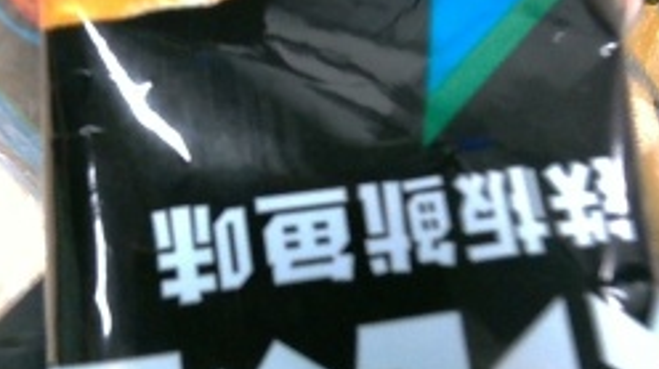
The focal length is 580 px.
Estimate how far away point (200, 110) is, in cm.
4.1
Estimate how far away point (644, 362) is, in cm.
3.7
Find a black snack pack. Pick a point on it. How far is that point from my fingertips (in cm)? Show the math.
Where the fingertips would meet: at (349, 272), depth: about 11.2 cm
Black snack pack: at (341, 229), depth: about 3.9 cm
Ahead = object depth - fingertip depth = 3.9 - 11.2 = -7.3 cm
Right of the fingertips: about -0.6 cm
Down from the fingertips: about -0.8 cm
Straight-line distance = sqrt(ahead^2 + right^2 + down^2) = sqrt((-7.3)^2 + (-0.6)^2 + (-0.8)^2) = 7.4 cm
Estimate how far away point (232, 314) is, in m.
0.04
